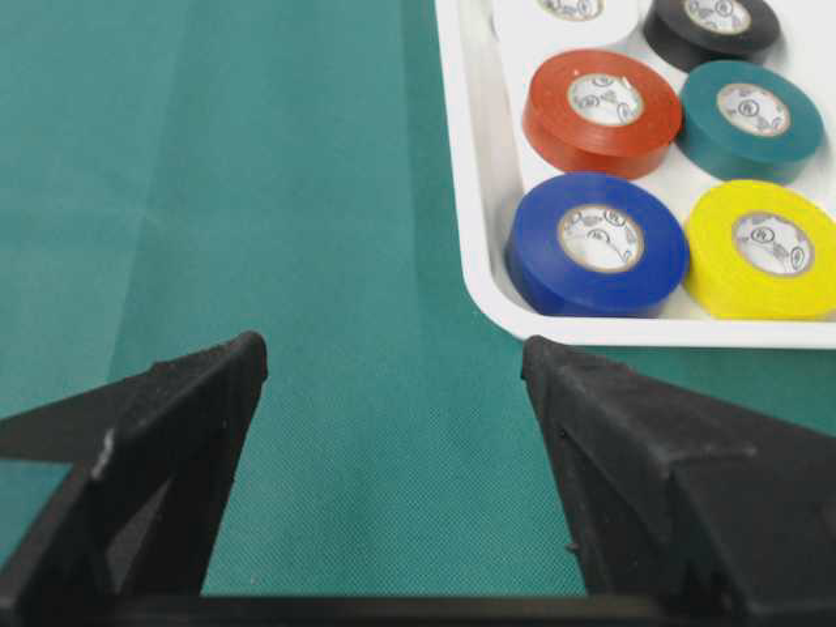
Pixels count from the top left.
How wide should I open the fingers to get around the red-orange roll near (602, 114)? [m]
about 0.074 metres

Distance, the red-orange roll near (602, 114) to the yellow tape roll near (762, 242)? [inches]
about 3.7 inches

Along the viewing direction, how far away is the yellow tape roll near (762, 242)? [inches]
about 15.1 inches

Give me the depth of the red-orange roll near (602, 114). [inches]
about 16.0 inches

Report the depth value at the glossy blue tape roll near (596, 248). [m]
about 0.368 metres

